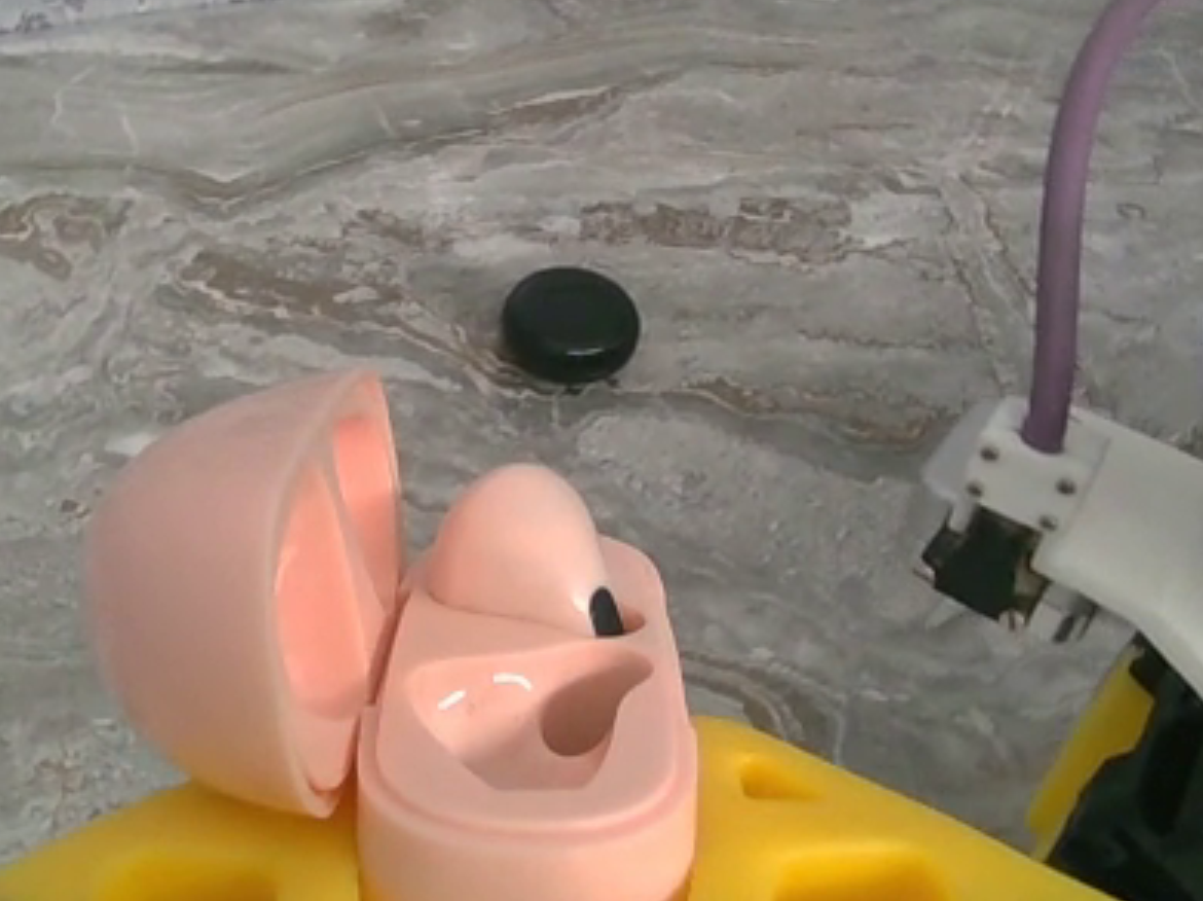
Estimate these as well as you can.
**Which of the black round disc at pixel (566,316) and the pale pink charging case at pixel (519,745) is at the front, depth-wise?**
the pale pink charging case

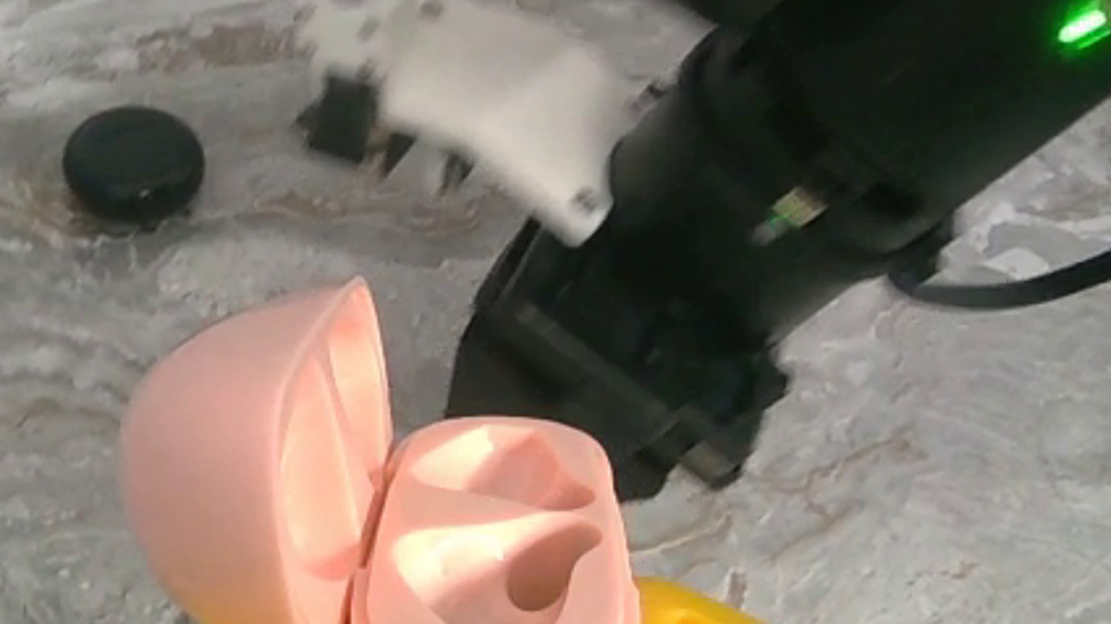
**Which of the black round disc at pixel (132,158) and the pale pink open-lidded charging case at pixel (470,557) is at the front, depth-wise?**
the pale pink open-lidded charging case

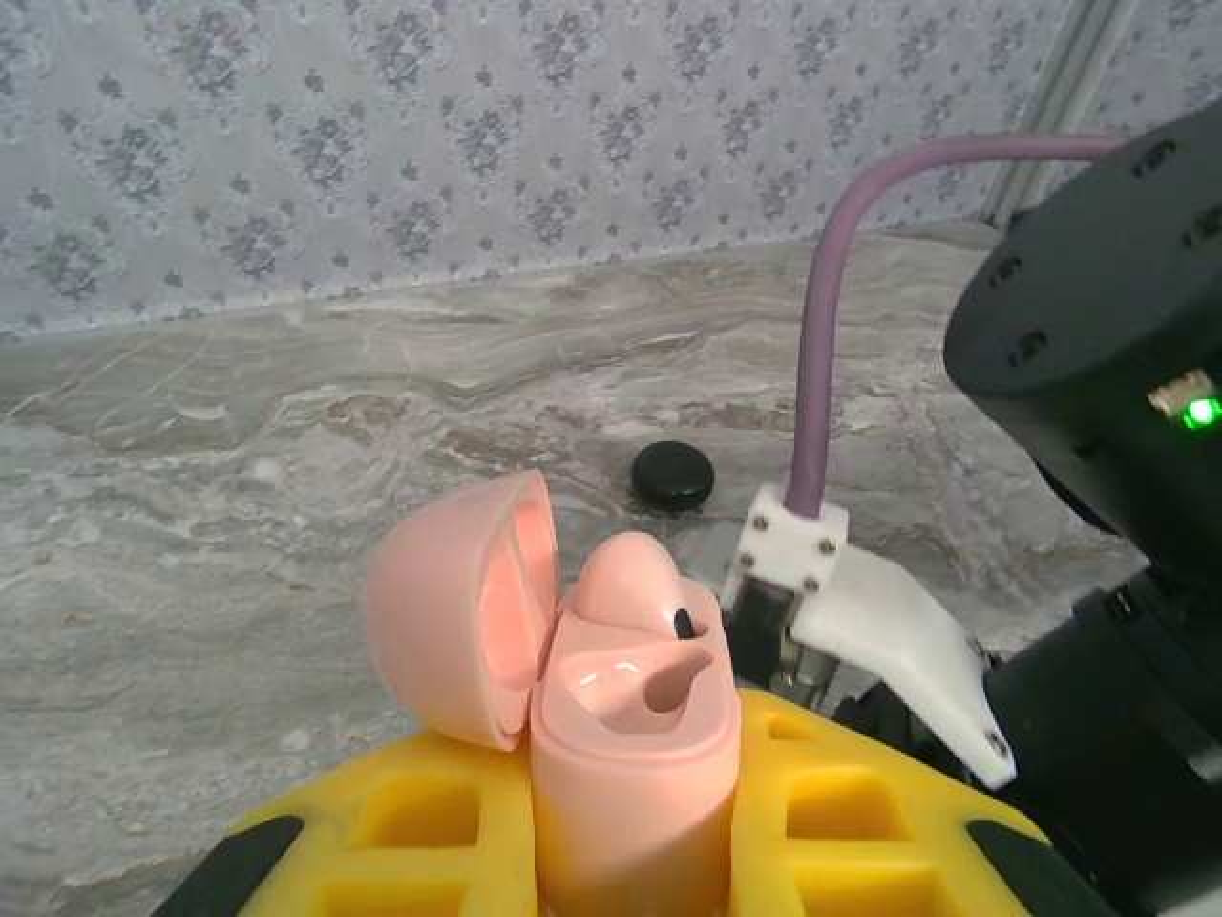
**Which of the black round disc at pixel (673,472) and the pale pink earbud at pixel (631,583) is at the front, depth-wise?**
the pale pink earbud

